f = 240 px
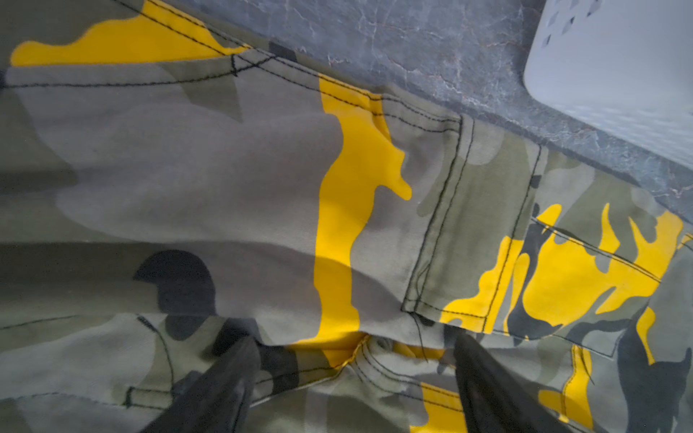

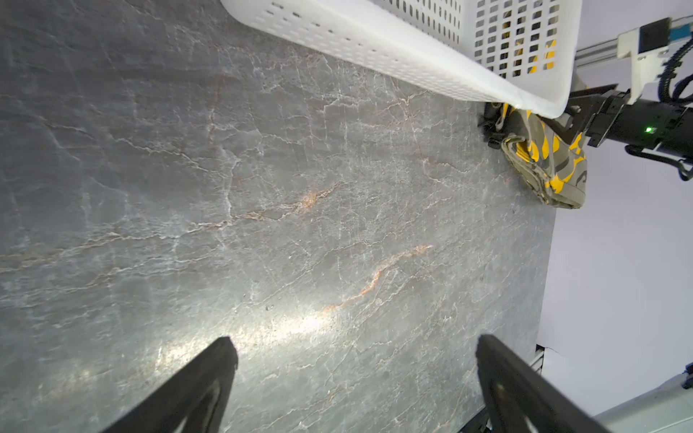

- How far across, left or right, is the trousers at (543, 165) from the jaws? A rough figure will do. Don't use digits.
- Right: twelve inches
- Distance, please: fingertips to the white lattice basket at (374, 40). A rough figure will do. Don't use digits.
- Five inches
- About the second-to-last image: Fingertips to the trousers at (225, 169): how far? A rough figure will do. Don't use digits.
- Four inches
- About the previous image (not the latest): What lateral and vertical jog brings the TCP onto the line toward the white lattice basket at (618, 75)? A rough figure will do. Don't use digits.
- Right: four inches, up: four inches
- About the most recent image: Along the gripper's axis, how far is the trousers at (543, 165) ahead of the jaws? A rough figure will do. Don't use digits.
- Twelve inches
